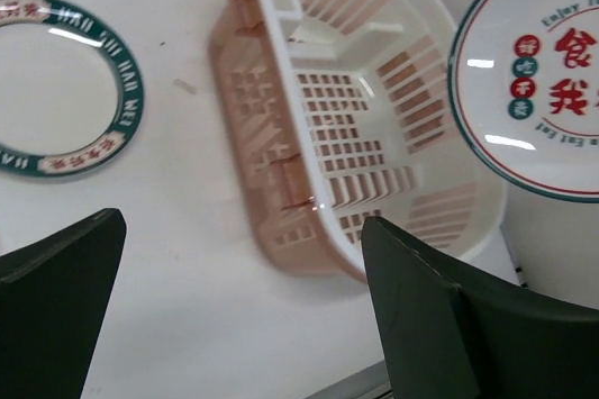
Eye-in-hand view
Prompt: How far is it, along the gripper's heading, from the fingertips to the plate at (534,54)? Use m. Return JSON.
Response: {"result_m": 0.212}

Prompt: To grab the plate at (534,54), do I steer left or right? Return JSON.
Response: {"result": "right"}

